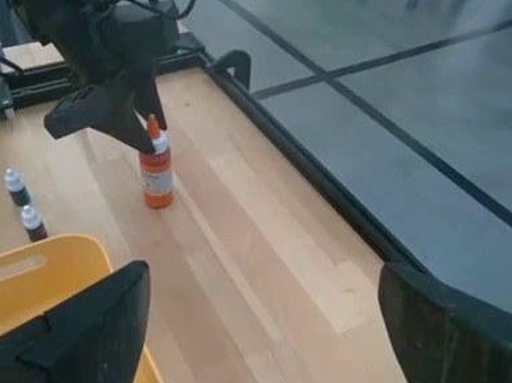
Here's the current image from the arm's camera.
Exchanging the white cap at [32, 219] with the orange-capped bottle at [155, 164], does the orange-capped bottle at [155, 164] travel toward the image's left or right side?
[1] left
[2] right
1
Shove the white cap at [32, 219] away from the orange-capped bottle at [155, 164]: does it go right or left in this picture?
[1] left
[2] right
1
